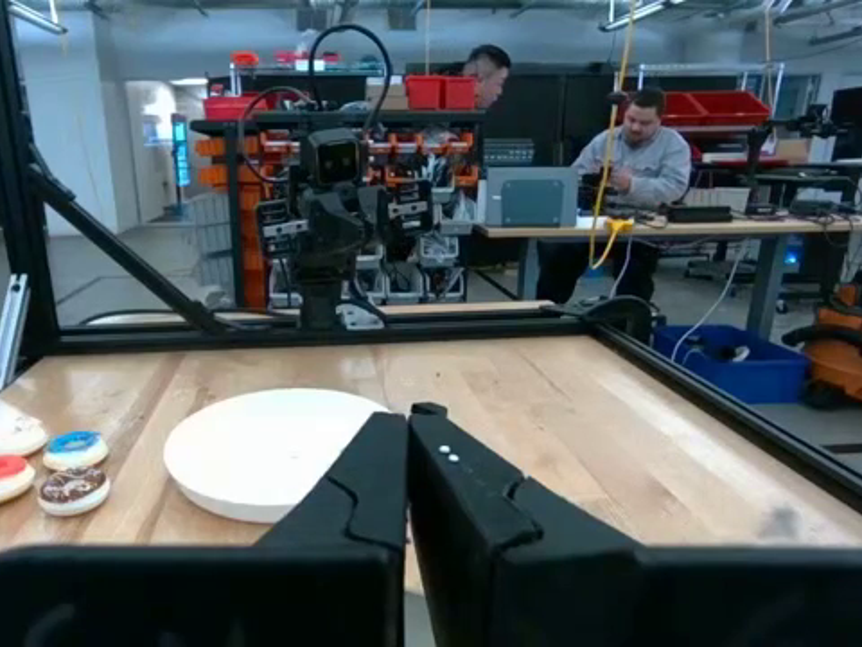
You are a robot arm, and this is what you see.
Operator question: how far should I jog the arm left/right and up/down to center on the white plate @ column 255, row 448 (centimetres)? A rough figure will do. Don't use digits.
nine centimetres to the left, twenty-one centimetres down
how far forward along the approach axis is the white plate @ column 255, row 448 relative to the finger tips
I need it in centimetres. A rough figure will do. Don't use digits.
thirty-two centimetres
